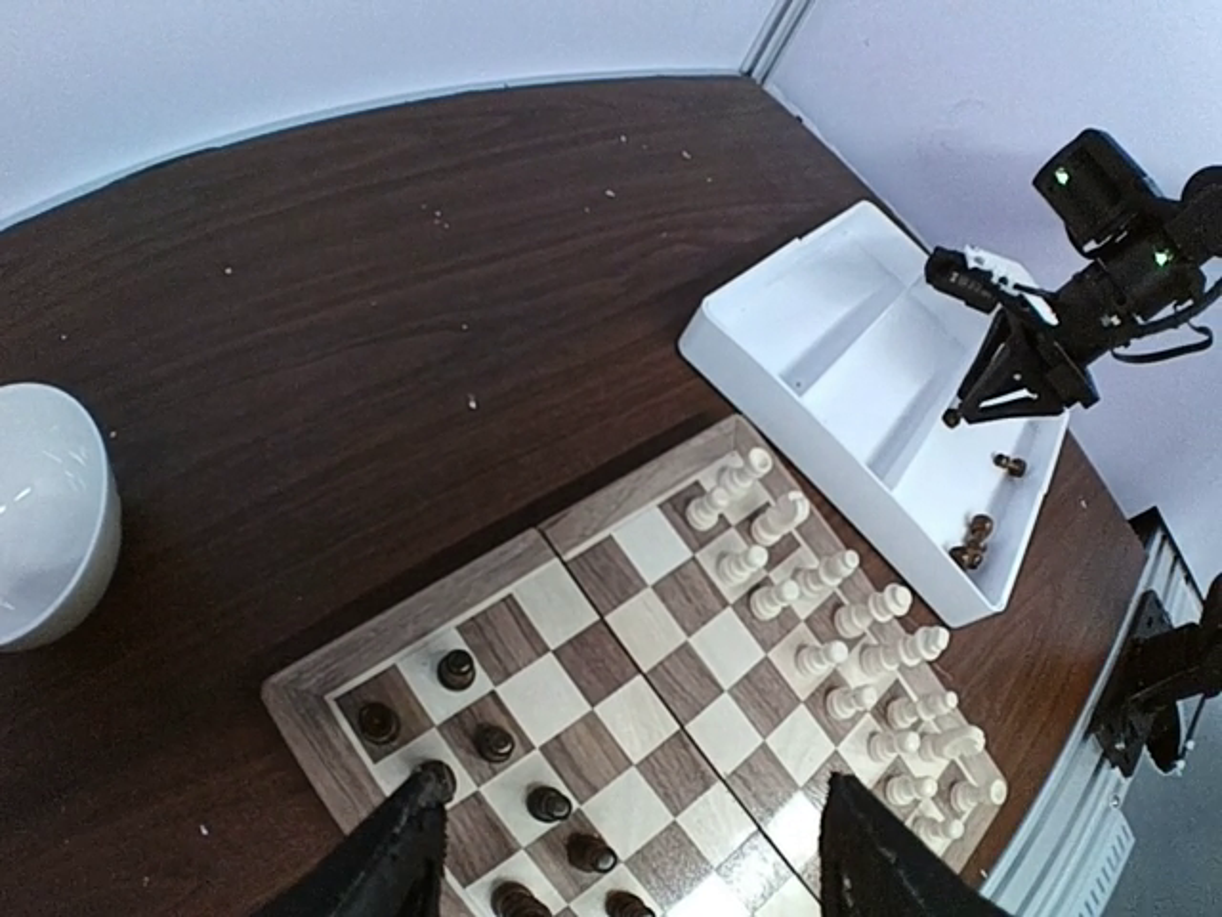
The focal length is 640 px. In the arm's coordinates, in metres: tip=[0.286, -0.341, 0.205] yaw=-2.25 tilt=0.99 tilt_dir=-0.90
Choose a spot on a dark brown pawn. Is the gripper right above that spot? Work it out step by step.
Dark brown pawn: at (592, 854)
Where the gripper would land: (499, 810)
Error right in the image ≈ 0.038 m
Error up in the image ≈ -0.017 m
Image right, in the arm's axes = (cos(yaw), sin(yaw)) = (cos(-2.25), sin(-2.25)) = (-0.628, -0.778)
Image up, in the arm's axes = (-sin(yaw), cos(yaw)) = (0.778, -0.628)
Move = error right · image right + error up · image up = 0.038 · (-0.628, -0.778) + (-0.017) · (0.778, -0.628) = (-0.037, -0.019) m
New position = tip + move = (0.286, -0.341) + (-0.037, -0.019) = (0.249, -0.360) m
Length of the move = √((-0.037)² + (-0.019)²) = 0.042 m
Lined up (within 0.02 m)? 0.042 ≥ 0.02, so no
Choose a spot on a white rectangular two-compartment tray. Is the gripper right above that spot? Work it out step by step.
White rectangular two-compartment tray: at (842, 354)
Where the gripper would land: (499, 810)
Error right in the image ≈ 0.220 m
Error up in the image ≈ 0.307 m
Image right, in the arm's axes = (cos(yaw), sin(yaw)) = (cos(-2.25), sin(-2.25)) = (-0.628, -0.778)
Image up, in the arm's axes = (-sin(yaw), cos(yaw)) = (0.778, -0.628)
Move = error right · image right + error up · image up = 0.220 · (-0.628, -0.778) + 0.307 · (0.778, -0.628) = (0.101, -0.364) m
New position = tip + move = (0.286, -0.341) + (0.101, -0.364) = (0.387, -0.705) m
Length of the move = √(0.101² + (-0.364)²) = 0.378 m
Lined up (within 0.02 m)? 0.378 ≥ 0.02, so no
